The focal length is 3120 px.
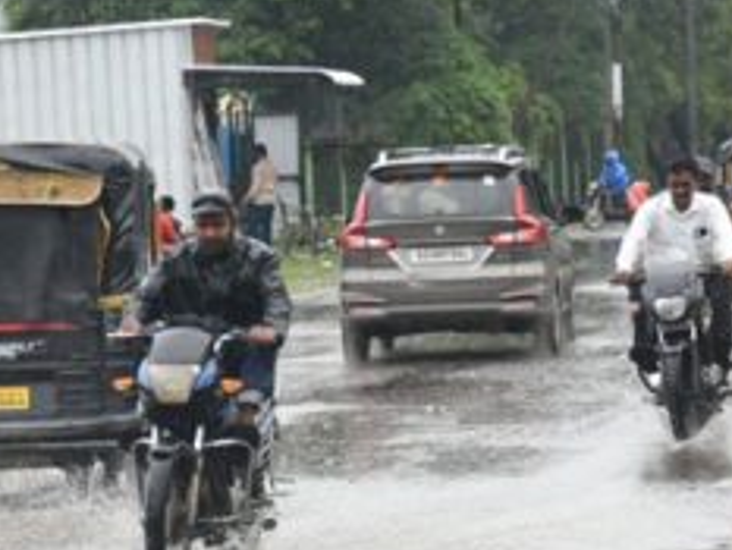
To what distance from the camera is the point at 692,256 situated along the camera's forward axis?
2006 cm

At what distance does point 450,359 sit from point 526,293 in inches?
39.3

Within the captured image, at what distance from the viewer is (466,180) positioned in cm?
2767

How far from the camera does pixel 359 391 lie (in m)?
24.3

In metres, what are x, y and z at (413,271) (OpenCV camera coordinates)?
(0.41, -0.03, 27.30)

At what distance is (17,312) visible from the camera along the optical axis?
17.9 m

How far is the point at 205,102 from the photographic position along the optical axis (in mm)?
44236

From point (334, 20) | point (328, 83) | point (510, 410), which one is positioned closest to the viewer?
point (510, 410)

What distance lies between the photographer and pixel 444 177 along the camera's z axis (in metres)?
27.8

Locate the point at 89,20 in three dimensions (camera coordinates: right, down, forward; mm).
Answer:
(-5509, -5067, 62364)

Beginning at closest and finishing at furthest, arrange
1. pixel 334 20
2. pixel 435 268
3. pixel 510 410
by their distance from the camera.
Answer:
pixel 510 410, pixel 435 268, pixel 334 20

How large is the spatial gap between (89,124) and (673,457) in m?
25.6

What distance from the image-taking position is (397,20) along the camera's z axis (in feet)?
210

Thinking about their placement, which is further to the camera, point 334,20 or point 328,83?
point 334,20

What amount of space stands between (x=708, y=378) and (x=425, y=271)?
25.4 feet

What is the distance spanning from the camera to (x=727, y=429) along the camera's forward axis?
19747 millimetres

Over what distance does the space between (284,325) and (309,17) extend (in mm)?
46880

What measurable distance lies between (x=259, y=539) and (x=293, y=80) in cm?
3187

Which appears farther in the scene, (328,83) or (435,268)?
(328,83)

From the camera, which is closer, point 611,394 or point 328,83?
point 611,394

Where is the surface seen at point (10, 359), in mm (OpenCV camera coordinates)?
(-2028, 484, 17822)

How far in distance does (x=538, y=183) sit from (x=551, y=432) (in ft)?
30.0

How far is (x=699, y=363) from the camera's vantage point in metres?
19.2
